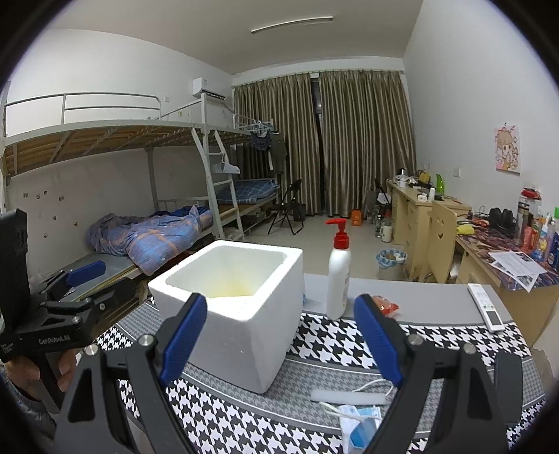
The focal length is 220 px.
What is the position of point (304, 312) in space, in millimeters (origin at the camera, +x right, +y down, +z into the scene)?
(52, 154, 431)

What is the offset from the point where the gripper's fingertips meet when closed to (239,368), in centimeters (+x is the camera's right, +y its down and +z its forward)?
(-5.2, 12.7, 10.3)

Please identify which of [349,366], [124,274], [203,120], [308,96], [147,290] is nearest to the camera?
[349,366]

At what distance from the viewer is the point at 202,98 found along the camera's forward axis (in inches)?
67.64

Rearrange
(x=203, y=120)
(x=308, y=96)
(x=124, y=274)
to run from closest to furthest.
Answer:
1. (x=124, y=274)
2. (x=203, y=120)
3. (x=308, y=96)

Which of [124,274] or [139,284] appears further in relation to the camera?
[139,284]

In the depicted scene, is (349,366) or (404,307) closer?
(349,366)

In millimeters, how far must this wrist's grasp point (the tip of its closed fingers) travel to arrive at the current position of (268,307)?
111

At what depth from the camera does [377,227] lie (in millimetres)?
2877

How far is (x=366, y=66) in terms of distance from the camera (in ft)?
8.658

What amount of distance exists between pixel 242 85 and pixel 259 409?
15.434 feet

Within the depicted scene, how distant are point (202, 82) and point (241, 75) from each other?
1.284m

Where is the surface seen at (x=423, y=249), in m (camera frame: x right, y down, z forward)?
(1.226, 0.093, 1.525)

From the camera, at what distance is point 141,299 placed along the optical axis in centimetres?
145.5

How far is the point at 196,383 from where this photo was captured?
264mm

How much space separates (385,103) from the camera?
110.18 inches

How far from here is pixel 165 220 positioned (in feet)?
5.364

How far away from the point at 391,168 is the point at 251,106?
284.4 centimetres

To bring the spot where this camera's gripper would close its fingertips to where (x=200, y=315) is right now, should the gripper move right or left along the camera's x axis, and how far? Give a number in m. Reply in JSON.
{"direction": "left", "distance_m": 0.044}

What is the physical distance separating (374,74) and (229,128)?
2778 mm

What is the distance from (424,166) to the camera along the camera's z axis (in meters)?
2.538

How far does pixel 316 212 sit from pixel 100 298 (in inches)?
154.36

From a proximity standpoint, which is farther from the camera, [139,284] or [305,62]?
[305,62]

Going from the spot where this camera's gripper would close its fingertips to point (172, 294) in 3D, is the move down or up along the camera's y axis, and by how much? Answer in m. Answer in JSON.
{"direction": "down", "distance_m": 0.032}

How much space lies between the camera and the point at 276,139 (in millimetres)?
3357

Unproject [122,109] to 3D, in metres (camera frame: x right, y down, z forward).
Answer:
(-1.858, -1.532, 1.665)

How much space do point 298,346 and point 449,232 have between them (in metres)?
0.966
